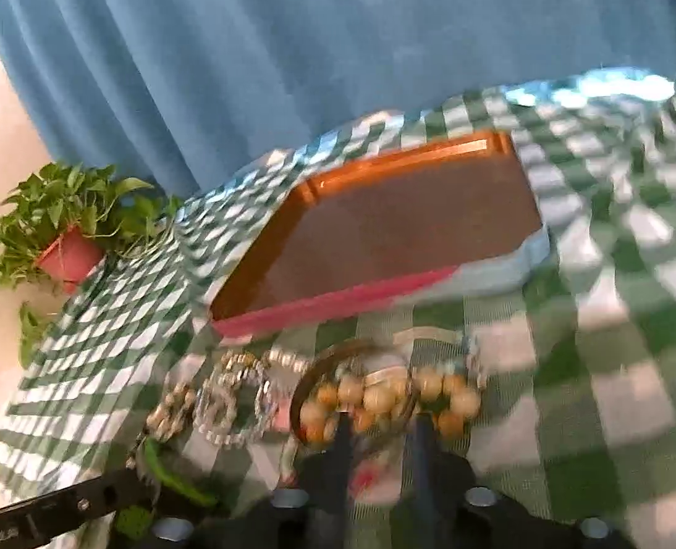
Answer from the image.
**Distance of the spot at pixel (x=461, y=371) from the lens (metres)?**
The depth is 0.159 metres.

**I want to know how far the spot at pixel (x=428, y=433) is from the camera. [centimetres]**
The camera is 9.9 centimetres from the spot at pixel (x=428, y=433).

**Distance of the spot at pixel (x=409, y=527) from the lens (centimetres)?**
Maybe 11.3 centimetres.

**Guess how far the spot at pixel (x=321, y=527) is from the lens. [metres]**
The spot at pixel (x=321, y=527) sits about 0.068 metres away.

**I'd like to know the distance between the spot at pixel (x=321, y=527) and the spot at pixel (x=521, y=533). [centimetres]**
My estimate is 4.2 centimetres.

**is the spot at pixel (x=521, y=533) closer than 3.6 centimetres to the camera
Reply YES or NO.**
NO

